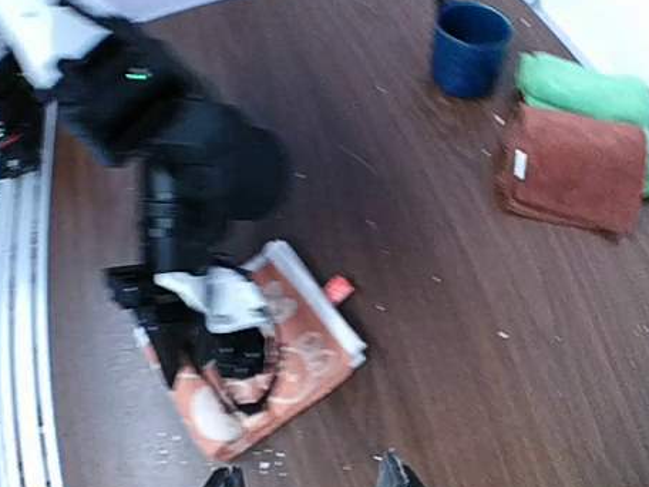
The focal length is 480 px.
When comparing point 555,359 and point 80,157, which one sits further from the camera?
point 80,157

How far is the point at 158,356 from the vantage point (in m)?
0.351

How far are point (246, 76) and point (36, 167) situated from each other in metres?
0.287

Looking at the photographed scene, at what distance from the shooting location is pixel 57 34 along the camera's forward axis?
245 mm

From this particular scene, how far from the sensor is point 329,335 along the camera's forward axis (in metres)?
0.396

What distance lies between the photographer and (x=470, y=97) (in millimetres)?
530

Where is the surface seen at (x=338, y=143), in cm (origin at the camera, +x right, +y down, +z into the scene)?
(1.5, -10.7, 50.8)

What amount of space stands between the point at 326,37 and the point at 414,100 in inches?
6.18

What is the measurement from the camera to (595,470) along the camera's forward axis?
1.116 feet

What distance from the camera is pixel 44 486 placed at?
0.347 metres

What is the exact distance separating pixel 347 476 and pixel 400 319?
141mm

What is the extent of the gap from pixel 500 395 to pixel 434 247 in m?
0.149

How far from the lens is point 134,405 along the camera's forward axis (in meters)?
0.385

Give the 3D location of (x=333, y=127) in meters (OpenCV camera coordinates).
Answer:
(0.010, -0.127, 0.518)

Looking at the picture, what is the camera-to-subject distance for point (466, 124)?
1.691 ft

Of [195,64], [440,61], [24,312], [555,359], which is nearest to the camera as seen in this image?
[555,359]

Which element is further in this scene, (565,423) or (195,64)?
(195,64)

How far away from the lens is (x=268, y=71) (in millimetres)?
567

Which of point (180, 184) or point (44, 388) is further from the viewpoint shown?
point (44, 388)

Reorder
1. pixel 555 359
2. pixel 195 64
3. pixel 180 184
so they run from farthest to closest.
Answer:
pixel 195 64, pixel 555 359, pixel 180 184

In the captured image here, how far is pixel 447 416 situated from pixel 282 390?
13.7cm

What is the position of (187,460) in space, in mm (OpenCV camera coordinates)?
(-112, 181, 363)

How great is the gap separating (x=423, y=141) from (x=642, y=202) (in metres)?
0.263
